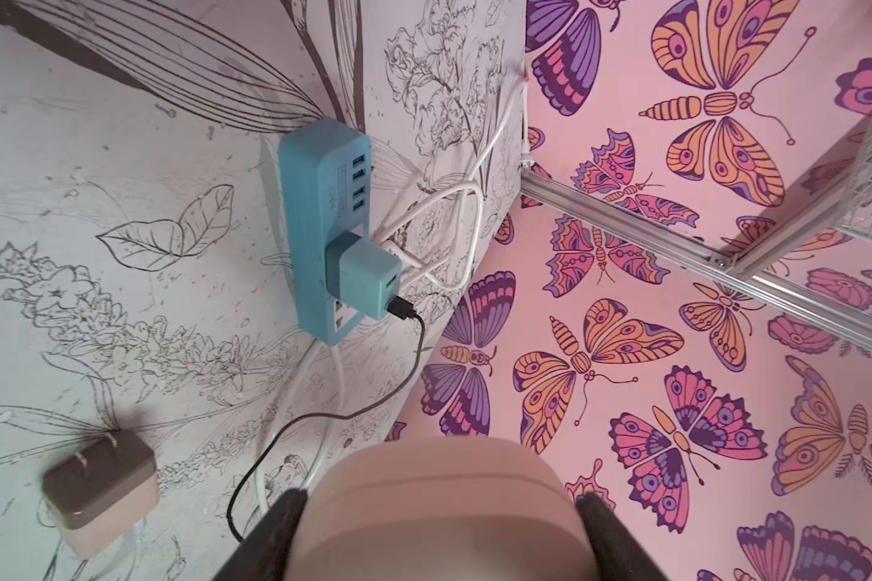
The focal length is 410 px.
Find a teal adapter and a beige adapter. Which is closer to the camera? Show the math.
Teal adapter: at (344, 273), depth ≈ 26.9 cm
Beige adapter: at (102, 486), depth ≈ 20.1 cm
Compare the depths: 20.1 < 26.9
Answer: beige adapter
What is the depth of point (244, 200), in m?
0.234
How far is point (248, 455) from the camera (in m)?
0.349
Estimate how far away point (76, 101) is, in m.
0.149
